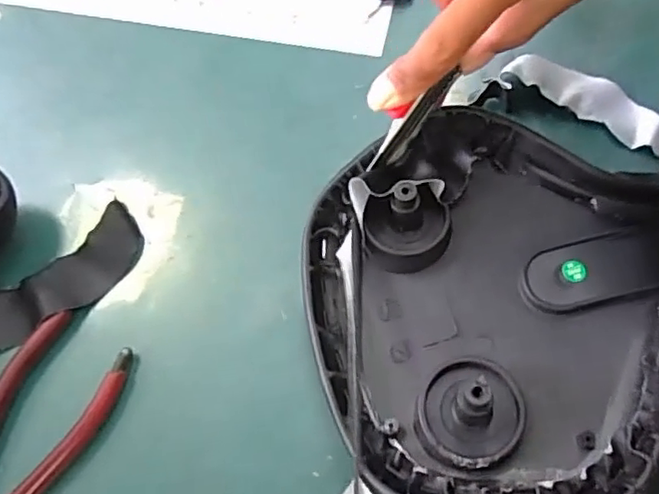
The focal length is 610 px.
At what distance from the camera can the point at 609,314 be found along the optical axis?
25.4 cm

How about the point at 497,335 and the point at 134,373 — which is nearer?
the point at 497,335

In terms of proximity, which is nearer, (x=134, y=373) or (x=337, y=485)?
(x=337, y=485)

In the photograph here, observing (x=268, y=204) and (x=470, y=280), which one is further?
(x=268, y=204)

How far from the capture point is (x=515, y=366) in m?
0.246

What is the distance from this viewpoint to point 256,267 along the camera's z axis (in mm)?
333

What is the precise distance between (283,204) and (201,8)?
0.524ft

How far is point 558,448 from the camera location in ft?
0.732

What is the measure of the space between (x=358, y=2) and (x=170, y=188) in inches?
6.77

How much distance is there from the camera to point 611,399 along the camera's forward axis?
23.1 centimetres

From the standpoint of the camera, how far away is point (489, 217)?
280 mm

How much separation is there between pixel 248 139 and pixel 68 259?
11.5cm

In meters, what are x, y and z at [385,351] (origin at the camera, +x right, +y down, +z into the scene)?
(0.025, 0.045, 0.265)

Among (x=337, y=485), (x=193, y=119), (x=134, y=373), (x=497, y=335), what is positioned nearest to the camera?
(x=497, y=335)

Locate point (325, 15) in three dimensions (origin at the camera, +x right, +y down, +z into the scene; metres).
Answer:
(-0.001, -0.152, 0.399)

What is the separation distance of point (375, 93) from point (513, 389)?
0.135 meters

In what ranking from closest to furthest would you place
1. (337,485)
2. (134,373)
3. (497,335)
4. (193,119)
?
(497,335), (337,485), (134,373), (193,119)

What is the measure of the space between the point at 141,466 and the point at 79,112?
0.691 ft

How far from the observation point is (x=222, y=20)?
1.321ft

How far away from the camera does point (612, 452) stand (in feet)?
0.690

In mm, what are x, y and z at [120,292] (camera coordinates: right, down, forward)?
(-107, 23, 333)

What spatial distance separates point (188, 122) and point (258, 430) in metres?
0.179

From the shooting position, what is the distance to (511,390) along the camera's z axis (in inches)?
9.23
